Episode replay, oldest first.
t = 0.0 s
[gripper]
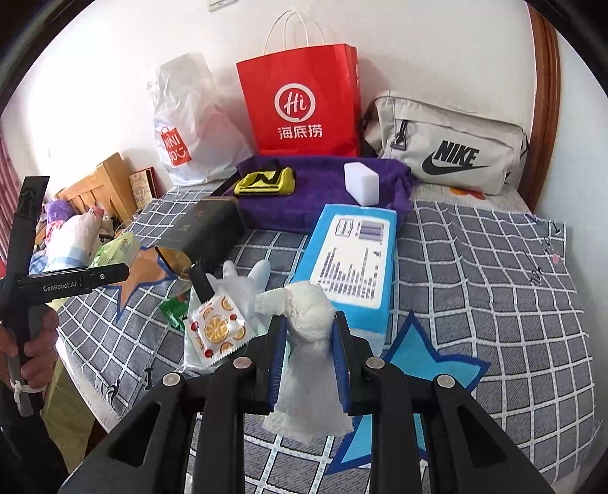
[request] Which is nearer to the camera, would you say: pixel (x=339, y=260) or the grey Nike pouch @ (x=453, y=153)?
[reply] pixel (x=339, y=260)
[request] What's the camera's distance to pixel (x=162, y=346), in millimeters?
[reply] 226
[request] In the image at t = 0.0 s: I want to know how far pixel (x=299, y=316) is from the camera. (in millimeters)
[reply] 108
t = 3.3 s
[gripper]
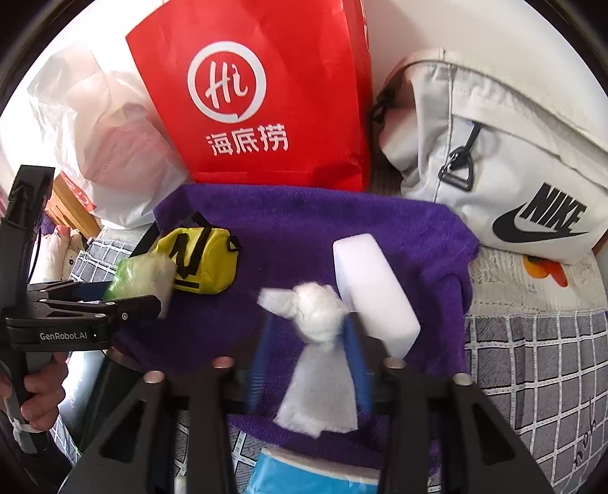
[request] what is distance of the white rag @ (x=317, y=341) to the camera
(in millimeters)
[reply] 110
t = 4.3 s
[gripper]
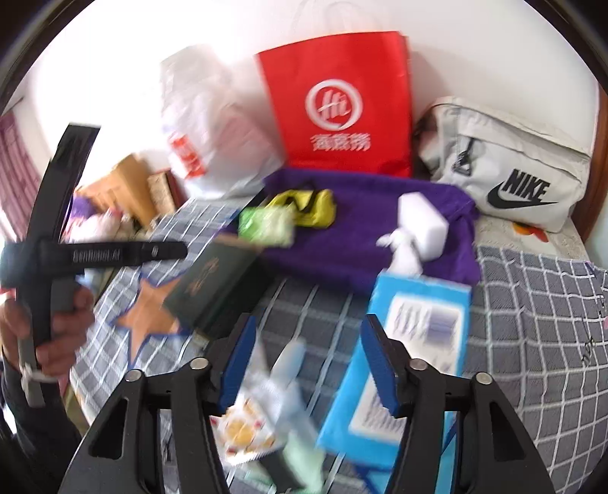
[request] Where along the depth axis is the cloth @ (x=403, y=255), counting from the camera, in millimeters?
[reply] 252
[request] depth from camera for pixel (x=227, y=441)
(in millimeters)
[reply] 150
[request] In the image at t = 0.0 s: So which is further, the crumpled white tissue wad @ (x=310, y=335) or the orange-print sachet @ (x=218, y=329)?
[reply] orange-print sachet
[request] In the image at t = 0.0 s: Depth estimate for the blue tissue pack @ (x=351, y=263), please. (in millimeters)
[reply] 212
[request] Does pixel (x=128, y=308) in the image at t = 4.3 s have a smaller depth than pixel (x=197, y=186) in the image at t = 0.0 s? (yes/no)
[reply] Yes.
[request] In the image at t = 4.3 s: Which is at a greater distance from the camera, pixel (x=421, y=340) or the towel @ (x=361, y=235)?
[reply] towel @ (x=361, y=235)
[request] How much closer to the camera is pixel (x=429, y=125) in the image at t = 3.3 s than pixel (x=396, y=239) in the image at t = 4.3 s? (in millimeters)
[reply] 113
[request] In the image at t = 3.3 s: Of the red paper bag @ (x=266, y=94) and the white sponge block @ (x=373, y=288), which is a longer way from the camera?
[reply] red paper bag
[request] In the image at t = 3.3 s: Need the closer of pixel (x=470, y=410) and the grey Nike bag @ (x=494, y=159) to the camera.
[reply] pixel (x=470, y=410)
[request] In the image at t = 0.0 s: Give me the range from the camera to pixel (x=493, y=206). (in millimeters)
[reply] 342
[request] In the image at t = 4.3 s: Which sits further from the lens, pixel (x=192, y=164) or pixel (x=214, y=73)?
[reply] pixel (x=192, y=164)
